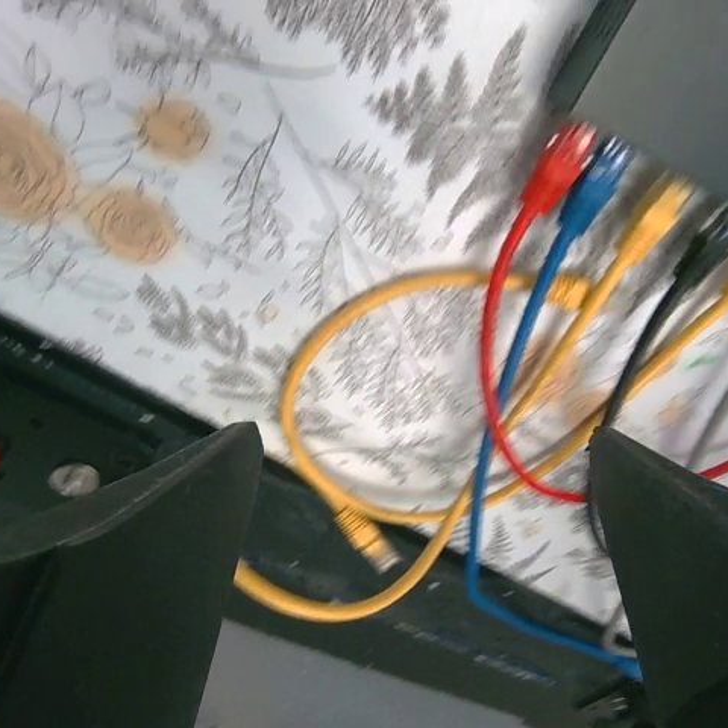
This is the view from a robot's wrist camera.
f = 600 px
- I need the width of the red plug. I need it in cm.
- 1.4cm
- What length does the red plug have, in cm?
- 3.4cm
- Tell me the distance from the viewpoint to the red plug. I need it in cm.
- 19.5cm
